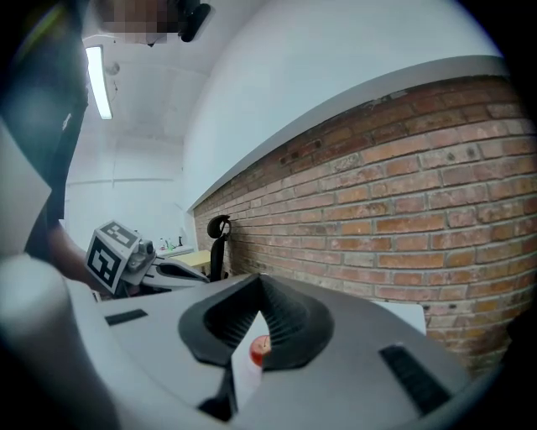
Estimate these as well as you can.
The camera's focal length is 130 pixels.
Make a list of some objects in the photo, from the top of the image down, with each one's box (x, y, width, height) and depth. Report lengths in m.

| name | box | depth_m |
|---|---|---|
| black office chair | [207, 215, 25, 67] | 0.806 |
| yellow desk | [170, 250, 41, 24] | 1.203 |

